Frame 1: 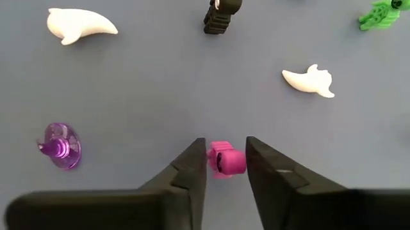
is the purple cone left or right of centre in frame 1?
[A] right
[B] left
[B]
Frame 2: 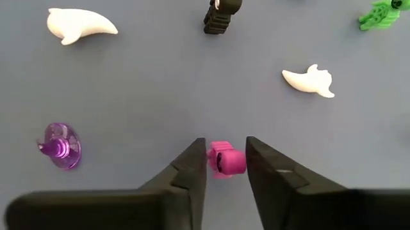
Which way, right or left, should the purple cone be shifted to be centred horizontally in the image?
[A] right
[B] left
[A]
